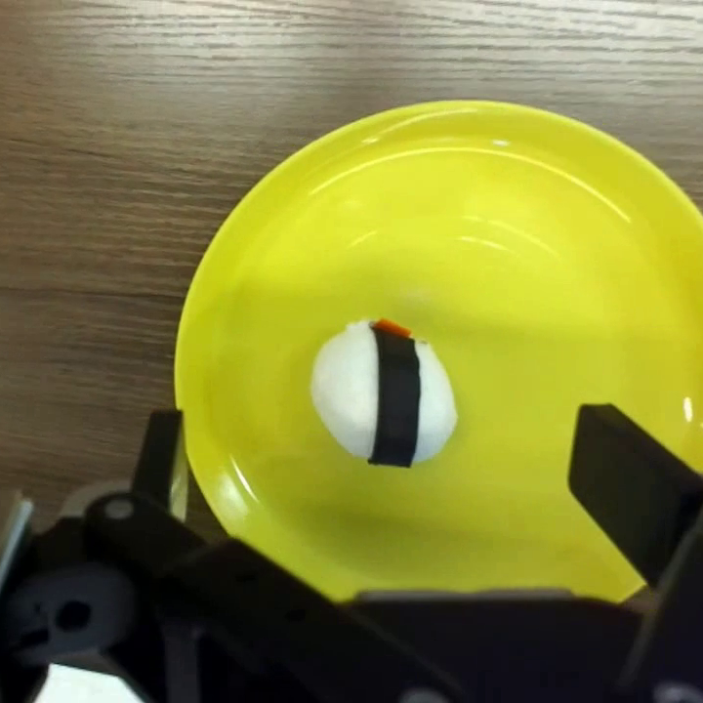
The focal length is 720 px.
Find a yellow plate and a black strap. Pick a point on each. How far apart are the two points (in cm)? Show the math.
Yellow plate: at (532, 294), depth ≈ 24.8 cm
Black strap: at (397, 397), depth ≈ 23.2 cm
Offset in the image plane ≈ 6.1 cm
Depth offset = 24.8 - 23.2 = 1.6 cm
Distance = √(offset in the image plane² + depth offset²) = √(6.1² + 1.6²) = 6.3 cm
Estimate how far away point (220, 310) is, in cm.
25.9
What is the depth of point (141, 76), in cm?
25.7
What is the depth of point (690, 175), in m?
0.234
